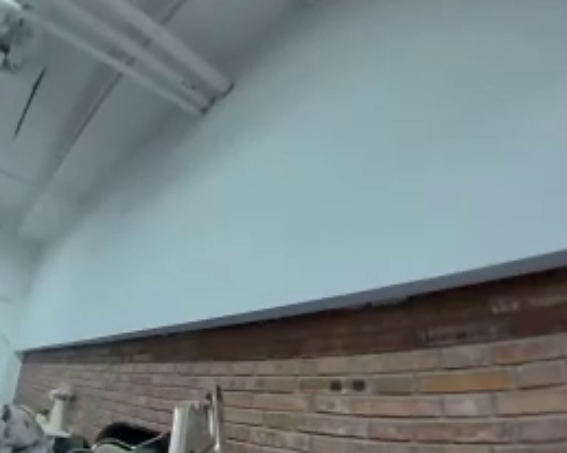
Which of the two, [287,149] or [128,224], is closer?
[287,149]

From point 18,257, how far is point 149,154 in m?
2.908

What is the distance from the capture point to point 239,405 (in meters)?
1.023

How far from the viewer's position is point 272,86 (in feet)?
5.076

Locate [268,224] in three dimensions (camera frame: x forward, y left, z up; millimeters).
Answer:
(1166, 52, 8)

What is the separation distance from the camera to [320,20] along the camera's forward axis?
1.539 meters

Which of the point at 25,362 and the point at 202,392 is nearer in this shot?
the point at 202,392

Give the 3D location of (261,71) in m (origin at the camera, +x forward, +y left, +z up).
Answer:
(1.678, 0.083, 0.791)

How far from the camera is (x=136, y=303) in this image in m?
1.479

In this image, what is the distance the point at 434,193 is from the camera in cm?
85.4

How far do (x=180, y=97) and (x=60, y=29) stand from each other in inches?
28.84

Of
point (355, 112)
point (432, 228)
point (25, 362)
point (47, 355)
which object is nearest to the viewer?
point (432, 228)

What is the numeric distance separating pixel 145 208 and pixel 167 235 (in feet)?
1.351

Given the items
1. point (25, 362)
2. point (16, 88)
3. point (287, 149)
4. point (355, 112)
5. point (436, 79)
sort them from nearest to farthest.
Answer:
1. point (436, 79)
2. point (355, 112)
3. point (287, 149)
4. point (16, 88)
5. point (25, 362)

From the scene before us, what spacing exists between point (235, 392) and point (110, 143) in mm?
2239

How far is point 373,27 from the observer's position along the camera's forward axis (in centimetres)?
128.0

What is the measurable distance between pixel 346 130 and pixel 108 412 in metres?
1.787

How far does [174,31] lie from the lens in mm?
1779

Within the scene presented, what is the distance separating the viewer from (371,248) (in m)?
0.892

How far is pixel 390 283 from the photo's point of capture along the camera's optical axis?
0.814m

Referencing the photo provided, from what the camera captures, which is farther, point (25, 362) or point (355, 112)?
point (25, 362)

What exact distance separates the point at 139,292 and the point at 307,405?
1035mm

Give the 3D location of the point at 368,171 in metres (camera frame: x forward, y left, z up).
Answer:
(1.006, -0.249, 0.160)
